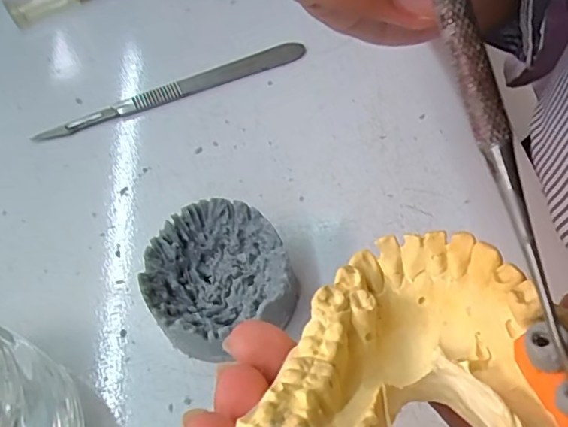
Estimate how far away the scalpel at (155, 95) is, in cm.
26.1
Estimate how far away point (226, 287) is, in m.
0.173
